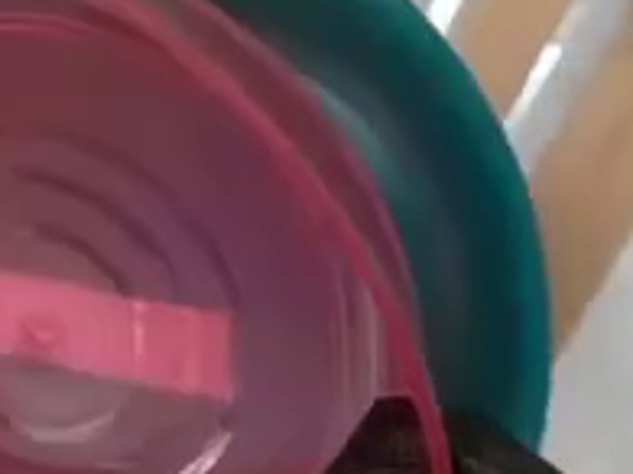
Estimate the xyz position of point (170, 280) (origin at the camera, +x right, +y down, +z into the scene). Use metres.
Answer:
(-0.019, 0.006, 0.139)

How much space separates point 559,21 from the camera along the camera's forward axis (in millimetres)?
186

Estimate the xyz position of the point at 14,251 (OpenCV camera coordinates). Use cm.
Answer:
(-4.1, 0.2, 14.2)

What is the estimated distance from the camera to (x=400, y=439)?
93 mm

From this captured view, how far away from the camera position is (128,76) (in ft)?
0.43

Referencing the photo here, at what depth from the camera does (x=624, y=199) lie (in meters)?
0.19

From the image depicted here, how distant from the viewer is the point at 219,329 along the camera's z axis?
0.14 m

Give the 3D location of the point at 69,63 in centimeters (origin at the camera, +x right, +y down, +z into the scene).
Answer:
(-3.1, -2.2, 13.3)

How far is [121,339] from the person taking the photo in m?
0.14

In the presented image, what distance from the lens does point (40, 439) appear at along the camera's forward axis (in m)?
0.14

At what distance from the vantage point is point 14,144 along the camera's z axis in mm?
138

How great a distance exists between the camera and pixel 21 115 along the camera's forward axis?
0.449 feet
